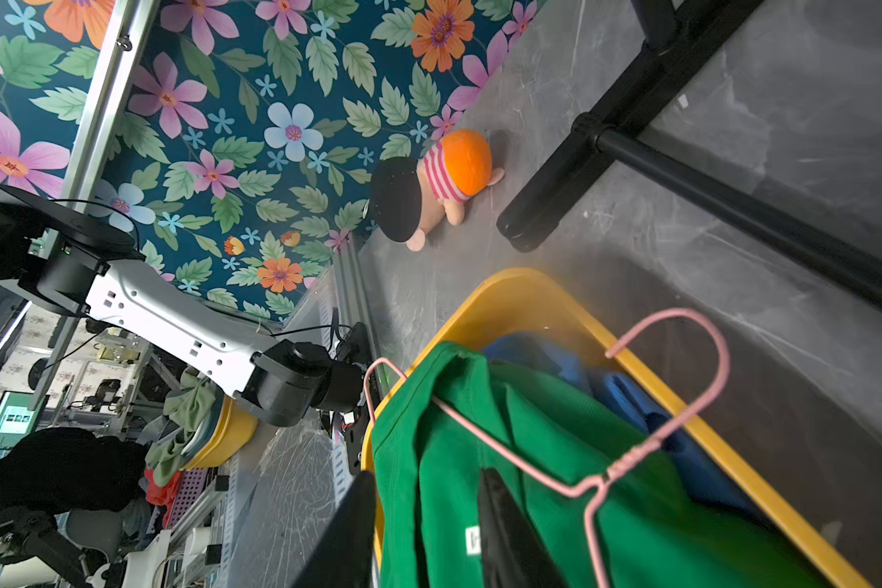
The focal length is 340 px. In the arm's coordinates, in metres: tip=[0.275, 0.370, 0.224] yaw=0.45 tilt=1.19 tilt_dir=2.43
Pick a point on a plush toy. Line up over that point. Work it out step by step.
Plush toy: pixel (435, 178)
Going straight down, the gripper lands at: (584, 504)
Offset right in the image ≈ -0.112 m
Offset up in the image ≈ 0.332 m
Image right, in the arm's axes = (cos(yaw), sin(yaw)) = (cos(0.45), sin(0.45)) = (0.900, 0.435)
Image up, in the arm's axes = (-sin(yaw), cos(yaw)) = (-0.435, 0.900)
Move = offset right × image right + offset up × image up = -0.112 × (0.900, 0.435) + 0.332 × (-0.435, 0.900) = (-0.245, 0.250) m
New position = tip + move = (0.275, 0.370) + (-0.245, 0.250) = (0.030, 0.620) m
Length of the move = √((-0.245)² + 0.250²) = 0.350 m
Lined up already (within 0.02 m)? 0.350 ≥ 0.02, so no
